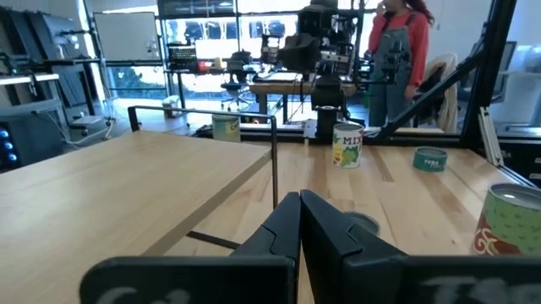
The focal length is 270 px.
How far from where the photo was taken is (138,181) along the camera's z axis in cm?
21.9

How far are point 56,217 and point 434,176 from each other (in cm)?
59.8

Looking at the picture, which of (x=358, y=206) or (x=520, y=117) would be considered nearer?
(x=358, y=206)

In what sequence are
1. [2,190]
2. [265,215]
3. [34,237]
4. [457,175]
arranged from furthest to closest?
[457,175], [265,215], [2,190], [34,237]

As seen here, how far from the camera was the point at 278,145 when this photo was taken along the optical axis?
0.738 metres

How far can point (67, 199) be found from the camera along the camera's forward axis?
193mm

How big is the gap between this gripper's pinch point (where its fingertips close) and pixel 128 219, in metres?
0.118

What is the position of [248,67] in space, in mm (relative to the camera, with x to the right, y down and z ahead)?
(-337, -1172, 3677)

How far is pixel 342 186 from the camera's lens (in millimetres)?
517

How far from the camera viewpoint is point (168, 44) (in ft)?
12.587

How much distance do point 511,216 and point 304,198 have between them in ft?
1.073

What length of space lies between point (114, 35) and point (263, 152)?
4.679 m

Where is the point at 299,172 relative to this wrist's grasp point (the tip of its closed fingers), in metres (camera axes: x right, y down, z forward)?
(0.045, 0.018, 0.468)

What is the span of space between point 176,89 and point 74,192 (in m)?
4.215

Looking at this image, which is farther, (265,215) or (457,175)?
(457,175)

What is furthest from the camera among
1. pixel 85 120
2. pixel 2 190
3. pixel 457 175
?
pixel 85 120

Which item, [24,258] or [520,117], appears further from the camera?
[520,117]

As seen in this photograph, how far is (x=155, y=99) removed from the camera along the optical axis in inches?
165.61

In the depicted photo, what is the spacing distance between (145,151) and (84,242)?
0.148 meters

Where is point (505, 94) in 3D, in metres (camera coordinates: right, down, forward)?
(2.735, -0.721, 3.195)

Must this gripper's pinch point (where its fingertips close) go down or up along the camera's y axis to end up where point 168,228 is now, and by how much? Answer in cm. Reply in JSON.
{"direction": "down", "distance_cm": 2.4}

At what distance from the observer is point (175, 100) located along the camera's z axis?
411.0 cm

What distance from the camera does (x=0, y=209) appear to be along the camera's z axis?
0.597 ft

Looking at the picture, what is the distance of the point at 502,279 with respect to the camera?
0.117 feet

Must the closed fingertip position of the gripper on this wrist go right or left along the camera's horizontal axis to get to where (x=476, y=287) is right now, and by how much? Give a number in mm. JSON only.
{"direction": "right", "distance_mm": 17}

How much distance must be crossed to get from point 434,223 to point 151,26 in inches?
172.81

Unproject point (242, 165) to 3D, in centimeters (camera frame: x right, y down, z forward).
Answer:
(-2.8, 0.9, 24.6)
